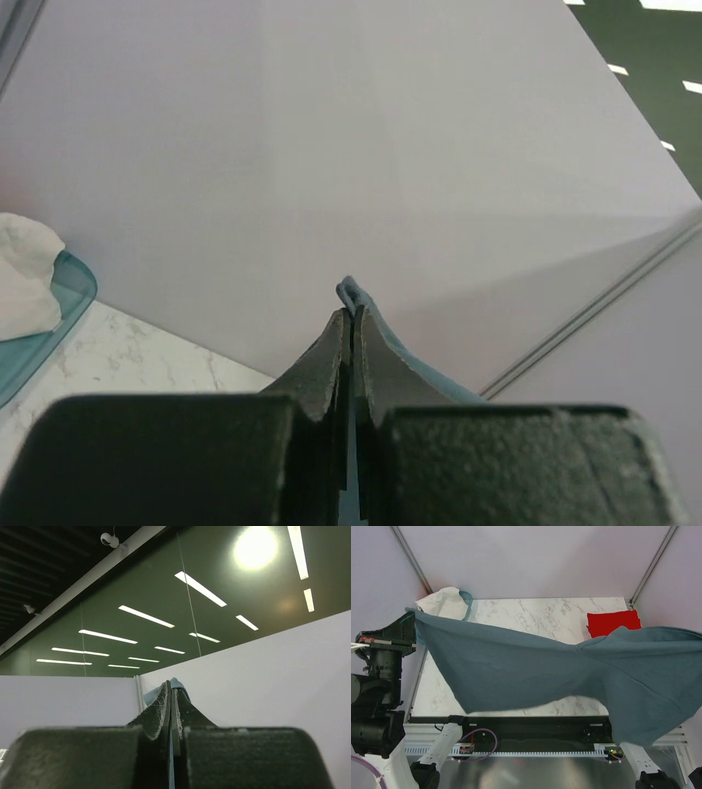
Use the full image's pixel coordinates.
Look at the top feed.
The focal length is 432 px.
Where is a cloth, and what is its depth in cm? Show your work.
Position in the image: (22, 274)
Endpoints: (32, 221), (32, 333)
Size in pixels = 333 - 221 = 112 px
True size ≈ 18.4 cm
Depth = focal length × true size / size in pixels = 432 × 18.4 / 112 = 71.0 cm
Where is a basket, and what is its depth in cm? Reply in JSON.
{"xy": [19, 364], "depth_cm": 63.7}
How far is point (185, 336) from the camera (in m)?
0.91
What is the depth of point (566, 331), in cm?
108.2
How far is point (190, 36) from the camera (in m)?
0.62
